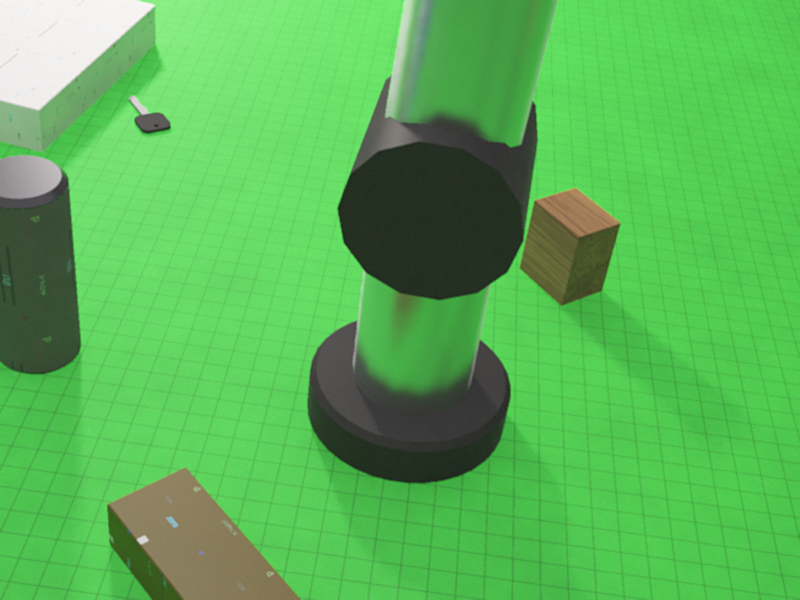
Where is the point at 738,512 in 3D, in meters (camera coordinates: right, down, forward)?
(0.206, 0.130, 0.719)

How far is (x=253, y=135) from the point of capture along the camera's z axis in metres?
0.997

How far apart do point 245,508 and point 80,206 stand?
0.323m

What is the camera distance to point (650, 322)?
856 mm

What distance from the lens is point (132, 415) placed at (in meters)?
0.726

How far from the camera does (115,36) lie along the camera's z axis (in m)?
1.023

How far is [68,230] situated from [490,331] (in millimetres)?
298

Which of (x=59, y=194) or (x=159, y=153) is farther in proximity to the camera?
(x=159, y=153)

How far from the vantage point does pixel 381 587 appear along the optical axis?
0.646 metres

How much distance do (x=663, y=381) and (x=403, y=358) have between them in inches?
8.71

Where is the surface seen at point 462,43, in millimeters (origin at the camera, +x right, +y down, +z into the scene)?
(29, -120, 554)

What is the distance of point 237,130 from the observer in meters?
1.000

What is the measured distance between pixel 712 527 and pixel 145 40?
2.210ft

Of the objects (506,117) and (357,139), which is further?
(357,139)

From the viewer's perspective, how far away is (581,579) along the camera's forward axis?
665mm

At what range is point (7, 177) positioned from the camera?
677mm

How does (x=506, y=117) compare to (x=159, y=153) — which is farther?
(x=159, y=153)
